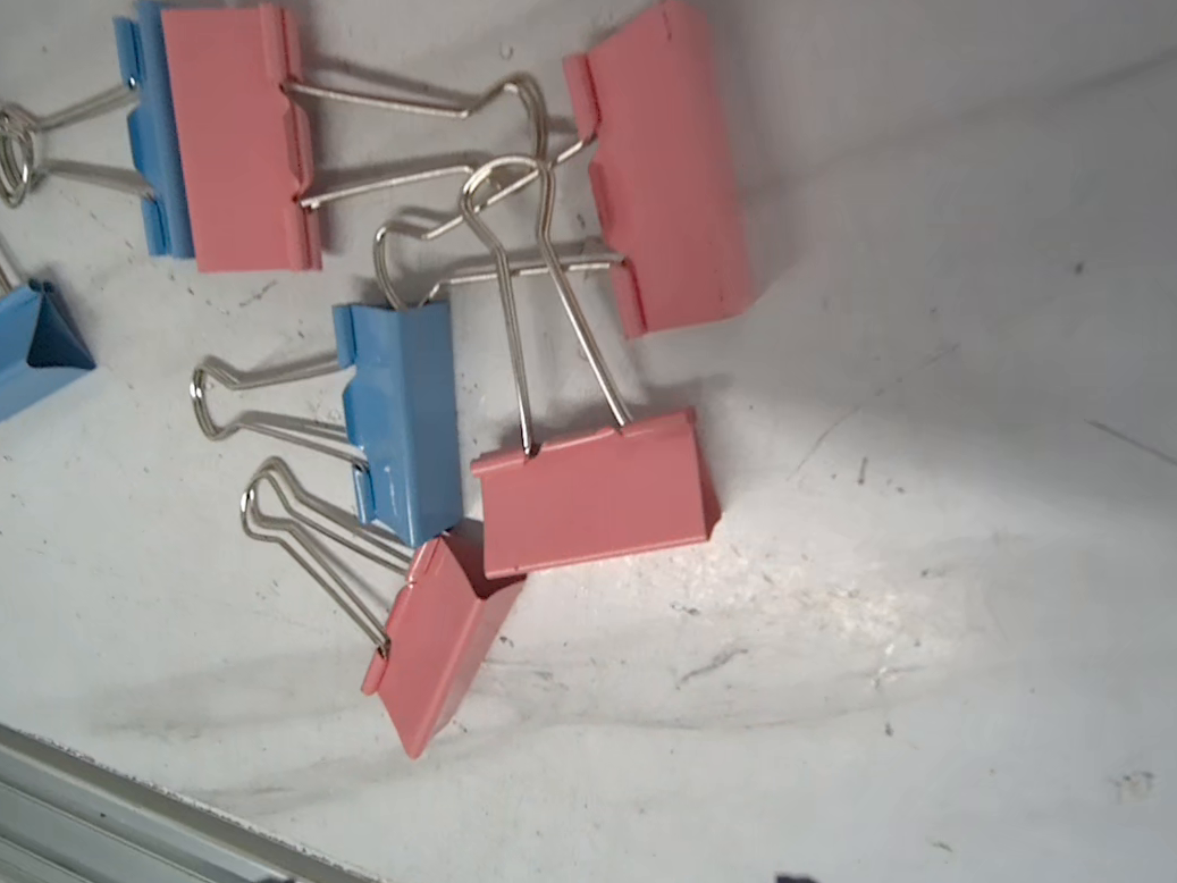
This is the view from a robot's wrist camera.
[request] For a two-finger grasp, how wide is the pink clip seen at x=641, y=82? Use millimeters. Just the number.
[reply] 25
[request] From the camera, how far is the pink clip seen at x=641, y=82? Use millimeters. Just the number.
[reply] 132
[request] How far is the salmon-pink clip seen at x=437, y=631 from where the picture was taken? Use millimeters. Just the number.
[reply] 185
